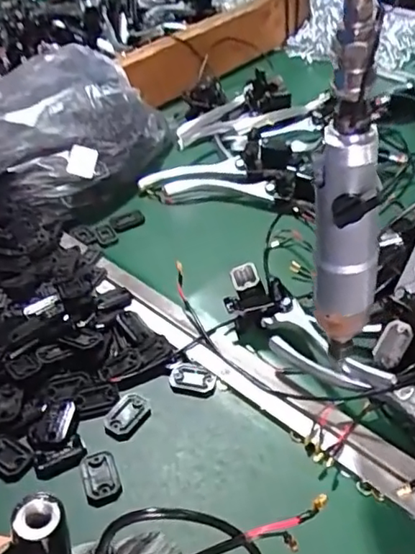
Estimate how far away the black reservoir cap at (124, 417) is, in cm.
50.8
